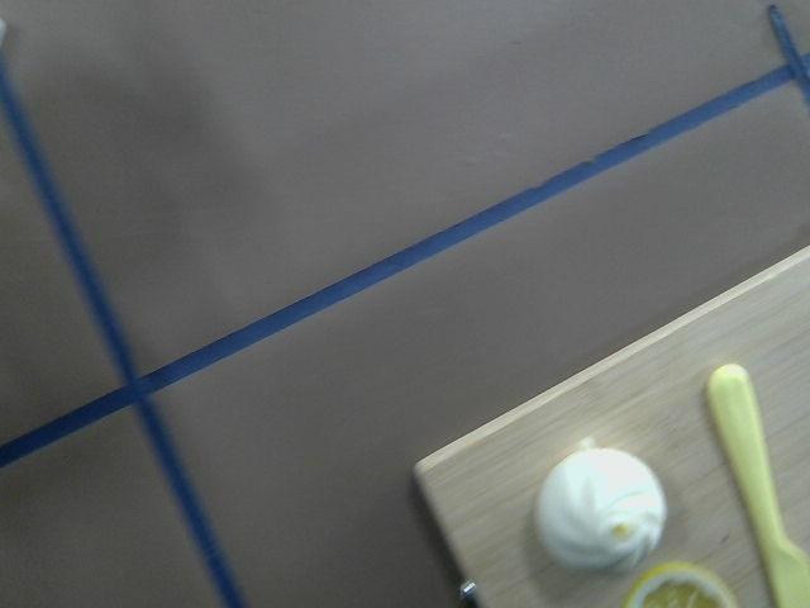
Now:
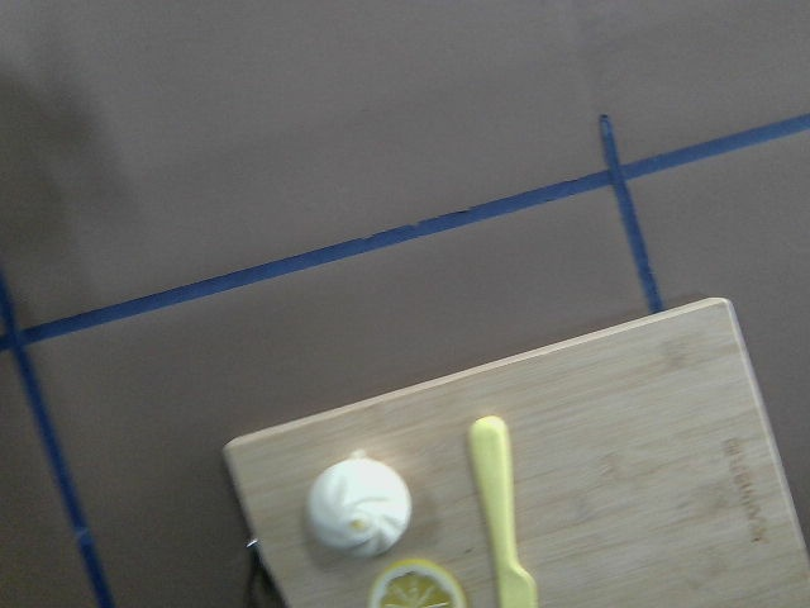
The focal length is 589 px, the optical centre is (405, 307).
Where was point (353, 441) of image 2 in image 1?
[572, 430]
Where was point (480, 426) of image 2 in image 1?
[720, 377]
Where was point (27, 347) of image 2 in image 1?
[152, 396]
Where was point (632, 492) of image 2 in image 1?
out of view
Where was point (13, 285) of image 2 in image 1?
[124, 324]
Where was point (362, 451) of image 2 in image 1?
[590, 439]
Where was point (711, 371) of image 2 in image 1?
out of view
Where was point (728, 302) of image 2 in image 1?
out of view
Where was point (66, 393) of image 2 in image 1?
[212, 443]
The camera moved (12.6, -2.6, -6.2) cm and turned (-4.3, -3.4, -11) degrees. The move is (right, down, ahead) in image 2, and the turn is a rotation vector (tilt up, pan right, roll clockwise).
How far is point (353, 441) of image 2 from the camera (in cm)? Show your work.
In image 1: (572, 430)
Lens distortion: small
Without the rotation = (572, 430) rotated by (4.3, 3.4, 11) degrees = (585, 419)
Disparity in x = 585 - 353 = 232 px
Pixels from centre = 585 - 405 = 180 px
Depth = (focal length * move right - pixels from centre * move ahead) / disparity = (589 * 12.6 - 180 * (-6.2)) / 232 = (7421.4 - (-1116)) / 232 = 8537.4 / 232 = 36.8 cm
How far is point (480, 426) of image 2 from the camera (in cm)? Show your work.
In image 1: (720, 377)
Lens distortion: small
Without the rotation = (720, 377) rotated by (4.3, 3.4, 11) degrees = (747, 398)
Disparity in x = 747 - 480 = 267 px
Pixels from centre = 747 - 405 = 342 px
Depth = (focal length * move right - pixels from centre * move ahead) / disparity = (589 * 12.6 - 342 * (-6.2)) / 267 = (7421.4 - (-2120.4)) / 267 = 9541.8 / 267 = 35.7 cm
